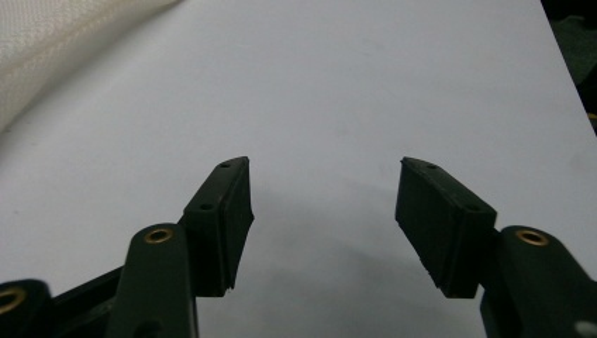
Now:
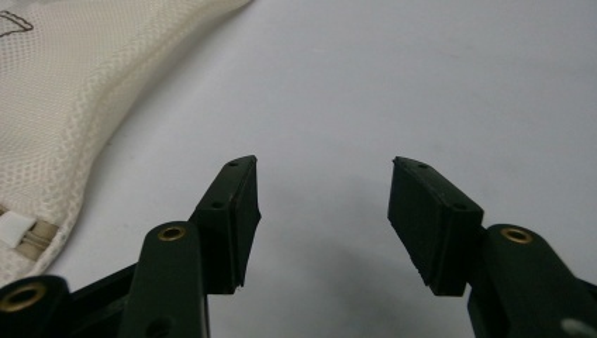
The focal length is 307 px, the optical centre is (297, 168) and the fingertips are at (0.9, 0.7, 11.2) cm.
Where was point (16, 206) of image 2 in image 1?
out of view
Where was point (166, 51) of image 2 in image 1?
[80, 38]
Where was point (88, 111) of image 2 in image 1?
out of view
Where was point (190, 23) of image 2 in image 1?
[110, 12]
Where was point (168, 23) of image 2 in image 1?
[82, 8]
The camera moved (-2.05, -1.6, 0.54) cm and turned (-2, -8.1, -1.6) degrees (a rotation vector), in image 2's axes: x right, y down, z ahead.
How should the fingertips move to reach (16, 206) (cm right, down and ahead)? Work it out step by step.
Match in image 1: out of view, so can't triangulate
Depth by eye ≈ 14.7 cm
Right of the camera = (x - centre x) * depth / focal length = (16 - 297) * 14.7 / 307 = -13.5 cm
Down from the camera = (y - centre y) * depth / focal length = (206 - 168) * 14.7 / 307 = 1.8 cm
Offset = (right, down, depth) - fingertips = (-13.5, 1.8, 14.7) - (0.9, 0.7, 11.2) = (-14.4, 1.1, 3.5) cm
Is that point where the fingertips would close? no
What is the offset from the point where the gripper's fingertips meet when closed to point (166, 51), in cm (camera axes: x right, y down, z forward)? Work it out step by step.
Match in image 1: (80, 38)
Lens distortion: small
Corrected for the turn = (80, 38) rotated by (2, 8.1, 1.6) degrees = (140, 31)
Parallax in x = 140 - 166 = -26 px
Pixels from centre = 140 - 297 = -157 px
Depth = (focal length * move right - pixels from centre * move ahead) / parallax = (307 * (-2.05) - (-157) * 0.54) / (-26) = (-629.35 - (-84.78)) / (-26) = -544.57 / (-26) = 20.9 cm
Right of the camera = (x - centre x) * depth / focal length = (166 - 297) * 20.9 / 307 = -8.9 cm
Down from the camera = (y - centre y) * depth / focal length = (51 - 168) * 20.9 / 307 = -8.0 cm
Offset = (right, down, depth) - fingertips = (-8.9, -8.0, 20.9) - (0.9, 0.7, 11.2) = (-9.8, -8.7, 9.7) cm
Is that point where the fingertips would close? no
